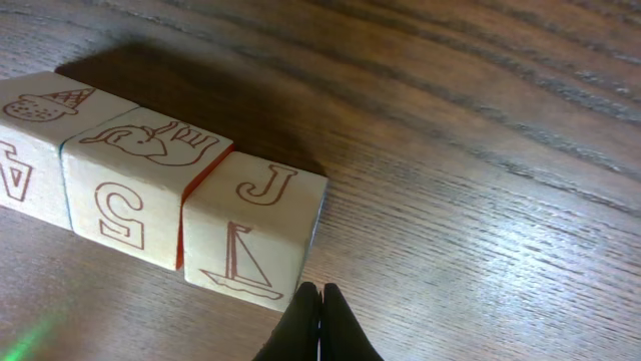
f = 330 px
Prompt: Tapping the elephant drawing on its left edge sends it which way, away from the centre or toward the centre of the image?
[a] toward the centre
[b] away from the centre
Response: [a] toward the centre

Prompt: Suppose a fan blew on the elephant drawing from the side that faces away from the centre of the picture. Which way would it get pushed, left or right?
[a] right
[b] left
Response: [a] right

